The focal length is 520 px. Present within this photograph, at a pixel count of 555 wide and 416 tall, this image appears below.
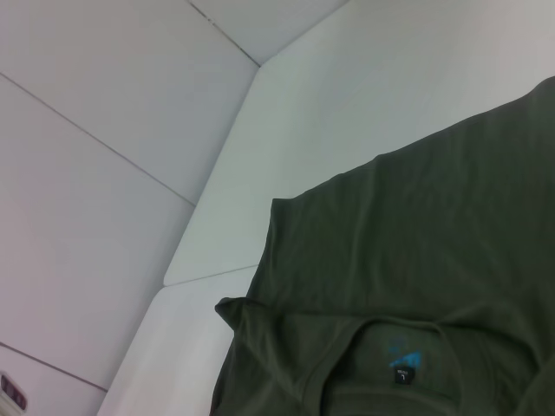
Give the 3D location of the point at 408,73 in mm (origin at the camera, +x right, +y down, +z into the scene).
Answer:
(166, -182, 700)

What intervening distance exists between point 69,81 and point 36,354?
0.482 m

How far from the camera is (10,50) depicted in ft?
3.003

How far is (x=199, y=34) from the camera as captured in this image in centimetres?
115.1

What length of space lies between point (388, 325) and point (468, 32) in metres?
0.383

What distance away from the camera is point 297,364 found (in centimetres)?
54.3

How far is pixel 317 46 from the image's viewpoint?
3.340ft

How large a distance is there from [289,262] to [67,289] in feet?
1.479

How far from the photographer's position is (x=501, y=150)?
48.9cm

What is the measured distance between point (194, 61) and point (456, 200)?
79.4cm

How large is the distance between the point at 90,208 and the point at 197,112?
12.34 inches

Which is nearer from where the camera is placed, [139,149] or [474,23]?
[474,23]

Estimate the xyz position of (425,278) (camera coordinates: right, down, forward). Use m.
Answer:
(0.128, 0.062, 0.474)

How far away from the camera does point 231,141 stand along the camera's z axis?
110.5 centimetres

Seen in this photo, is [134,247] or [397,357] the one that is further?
[134,247]

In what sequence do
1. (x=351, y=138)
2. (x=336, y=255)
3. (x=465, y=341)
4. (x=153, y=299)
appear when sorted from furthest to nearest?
(x=153, y=299) > (x=351, y=138) > (x=336, y=255) > (x=465, y=341)

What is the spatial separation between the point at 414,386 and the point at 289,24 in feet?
2.881

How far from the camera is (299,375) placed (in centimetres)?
53.1

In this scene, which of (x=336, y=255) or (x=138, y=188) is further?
(x=138, y=188)

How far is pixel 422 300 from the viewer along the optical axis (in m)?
0.462

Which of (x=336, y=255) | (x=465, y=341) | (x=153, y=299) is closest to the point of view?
(x=465, y=341)

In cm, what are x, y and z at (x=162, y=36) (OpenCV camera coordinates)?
(-24.9, -35.9, 109.7)

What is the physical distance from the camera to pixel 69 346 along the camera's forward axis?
0.892m
